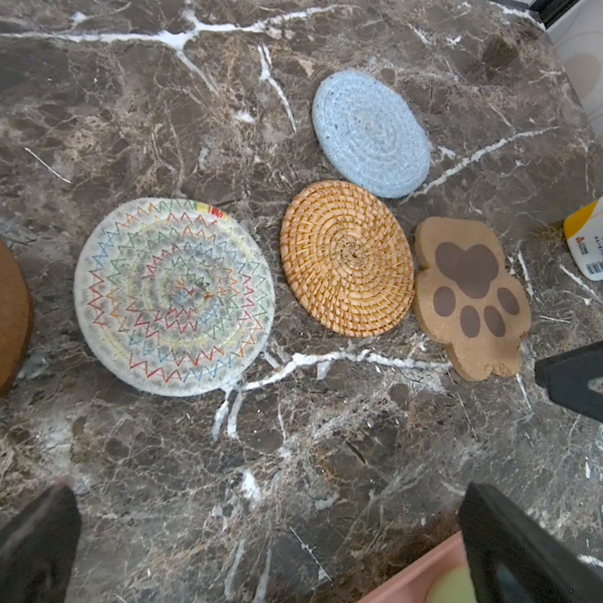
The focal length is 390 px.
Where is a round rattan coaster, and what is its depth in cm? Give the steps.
Location: (342, 241)
Endpoints: (310, 186), (383, 332)
Size in the image = sqrt((383 - 310)^2 + (332 - 186)^2) = 163 px
True size: about 10.6 cm
Distance = focal length * true size / size in the image = 390 * 10.6 / 163 = 25.4 cm
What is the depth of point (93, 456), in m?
0.180
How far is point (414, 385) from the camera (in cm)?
26.3
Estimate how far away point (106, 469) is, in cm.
18.1
